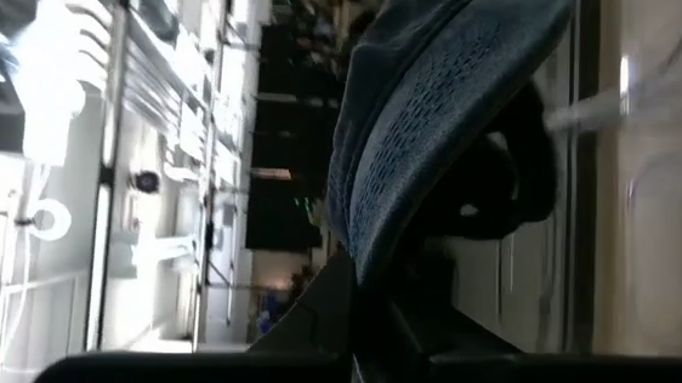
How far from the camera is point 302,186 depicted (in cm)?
409.9

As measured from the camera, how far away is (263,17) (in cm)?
426.5

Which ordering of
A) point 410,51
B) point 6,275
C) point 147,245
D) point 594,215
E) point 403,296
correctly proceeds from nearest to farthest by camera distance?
point 403,296
point 410,51
point 594,215
point 6,275
point 147,245

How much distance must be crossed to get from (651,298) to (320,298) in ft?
1.11

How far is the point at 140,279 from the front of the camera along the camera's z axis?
381.2cm

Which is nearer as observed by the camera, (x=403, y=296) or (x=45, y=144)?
(x=403, y=296)

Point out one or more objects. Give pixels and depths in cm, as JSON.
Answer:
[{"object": "blue hat", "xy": [449, 119], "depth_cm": 8.7}]

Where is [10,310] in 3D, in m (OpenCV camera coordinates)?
(-2.237, 0.807, 2.536)

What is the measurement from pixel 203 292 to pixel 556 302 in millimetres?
4088

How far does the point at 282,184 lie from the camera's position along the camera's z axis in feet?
13.44

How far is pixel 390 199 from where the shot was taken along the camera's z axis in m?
0.09

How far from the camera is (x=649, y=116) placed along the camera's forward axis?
1.053 feet

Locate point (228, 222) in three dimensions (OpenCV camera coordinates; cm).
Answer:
(-117.5, 32.4, 406.4)

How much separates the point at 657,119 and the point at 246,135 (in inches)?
167.29

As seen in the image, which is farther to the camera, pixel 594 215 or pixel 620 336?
pixel 594 215

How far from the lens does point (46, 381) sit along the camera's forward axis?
33mm

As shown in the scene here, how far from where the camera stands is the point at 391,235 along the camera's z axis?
0.09 meters

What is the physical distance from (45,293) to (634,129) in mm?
3425
